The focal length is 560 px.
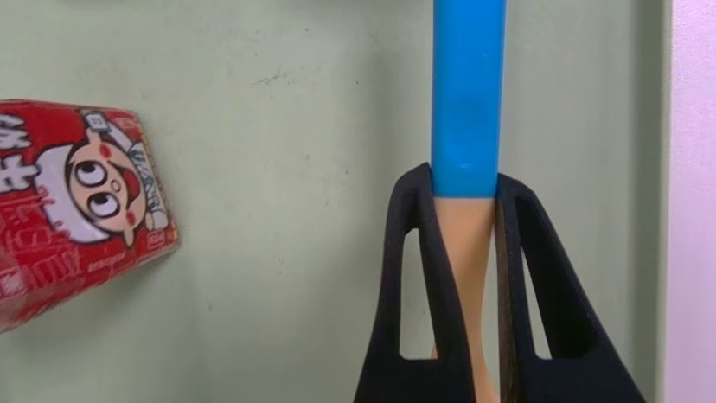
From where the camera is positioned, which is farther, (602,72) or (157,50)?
(157,50)

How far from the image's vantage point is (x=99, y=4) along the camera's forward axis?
0.194 metres

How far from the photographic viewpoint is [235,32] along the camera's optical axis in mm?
187

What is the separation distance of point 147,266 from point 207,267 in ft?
0.070

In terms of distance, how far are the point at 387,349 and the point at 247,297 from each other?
0.115 meters

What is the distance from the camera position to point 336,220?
189 mm

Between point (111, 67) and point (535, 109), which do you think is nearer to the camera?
point (535, 109)

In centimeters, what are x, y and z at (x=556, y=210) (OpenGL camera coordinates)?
(6.5, -0.3, -17.6)

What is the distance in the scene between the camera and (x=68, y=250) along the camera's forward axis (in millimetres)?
147

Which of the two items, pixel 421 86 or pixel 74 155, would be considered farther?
pixel 421 86

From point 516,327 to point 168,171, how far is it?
0.143m

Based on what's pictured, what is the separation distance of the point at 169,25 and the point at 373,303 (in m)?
0.114

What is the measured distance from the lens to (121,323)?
0.206m

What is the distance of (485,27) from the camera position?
0.120 m

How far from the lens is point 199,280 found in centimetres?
20.0

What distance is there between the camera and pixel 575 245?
177 millimetres

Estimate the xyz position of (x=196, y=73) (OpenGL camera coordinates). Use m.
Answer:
(-0.052, 0.042, -0.191)
